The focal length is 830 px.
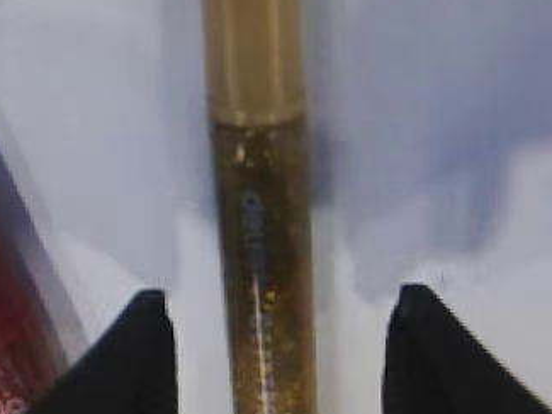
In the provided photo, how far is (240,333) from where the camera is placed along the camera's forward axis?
0.128 metres

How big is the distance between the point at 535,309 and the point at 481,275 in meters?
0.011

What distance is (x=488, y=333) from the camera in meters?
0.139

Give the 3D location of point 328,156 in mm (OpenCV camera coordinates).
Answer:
(8, -8, 125)

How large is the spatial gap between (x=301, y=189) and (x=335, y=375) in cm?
4.2

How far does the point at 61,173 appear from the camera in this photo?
131mm

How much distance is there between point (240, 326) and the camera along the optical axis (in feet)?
0.418

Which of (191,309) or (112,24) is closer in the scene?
(112,24)

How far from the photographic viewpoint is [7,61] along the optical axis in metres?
0.123

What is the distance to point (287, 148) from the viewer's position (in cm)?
11.3

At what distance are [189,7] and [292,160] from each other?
0.086 feet

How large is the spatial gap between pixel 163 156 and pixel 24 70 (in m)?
0.024

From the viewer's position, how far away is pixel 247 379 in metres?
0.133

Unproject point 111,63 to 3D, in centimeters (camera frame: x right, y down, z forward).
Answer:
(-2.4, -2.1, 12.1)

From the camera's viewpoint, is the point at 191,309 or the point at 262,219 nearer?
the point at 262,219

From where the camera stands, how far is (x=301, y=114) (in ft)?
0.374

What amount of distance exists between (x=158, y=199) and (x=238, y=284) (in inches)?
0.78

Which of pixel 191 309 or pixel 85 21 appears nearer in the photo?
pixel 85 21

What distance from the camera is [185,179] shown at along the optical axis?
5.10 inches

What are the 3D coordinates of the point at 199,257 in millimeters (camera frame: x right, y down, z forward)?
(-12, 8, 137)

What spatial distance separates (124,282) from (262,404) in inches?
1.18
